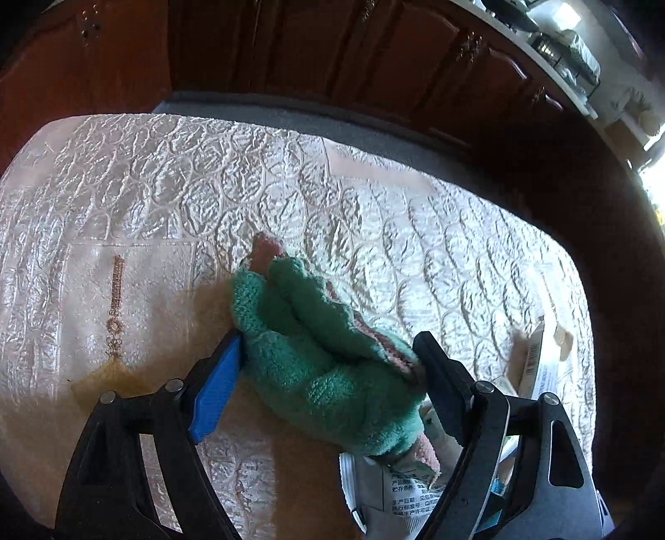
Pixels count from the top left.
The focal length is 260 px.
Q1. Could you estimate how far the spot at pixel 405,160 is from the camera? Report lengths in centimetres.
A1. Roughly 105.8 cm.

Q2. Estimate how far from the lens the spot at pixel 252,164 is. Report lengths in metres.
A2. Estimated at 0.167 m.

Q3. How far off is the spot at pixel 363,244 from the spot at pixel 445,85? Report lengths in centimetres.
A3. They're about 111.4 cm apart.

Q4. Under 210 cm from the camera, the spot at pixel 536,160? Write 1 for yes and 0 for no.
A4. 1

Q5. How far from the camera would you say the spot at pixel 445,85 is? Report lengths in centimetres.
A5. Approximately 79.7 cm.

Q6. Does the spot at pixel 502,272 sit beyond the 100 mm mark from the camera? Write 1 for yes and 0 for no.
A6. 1

